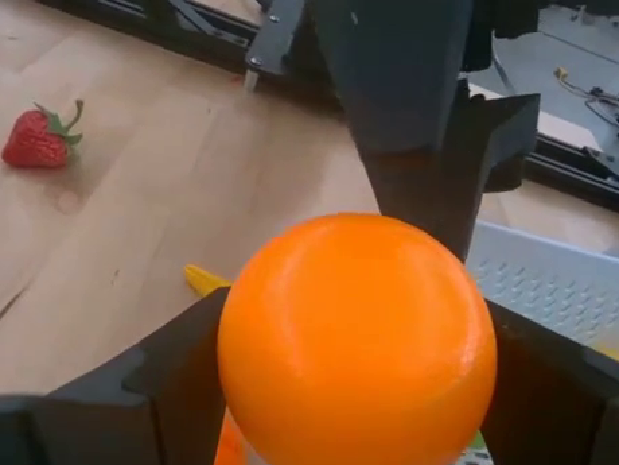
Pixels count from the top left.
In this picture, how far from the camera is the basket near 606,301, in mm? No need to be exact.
The depth is 250 mm.
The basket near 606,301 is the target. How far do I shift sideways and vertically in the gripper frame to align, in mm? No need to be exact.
It's 170 mm right and 66 mm down.
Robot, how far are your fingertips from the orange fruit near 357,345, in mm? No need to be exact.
I'd put it at 41 mm.
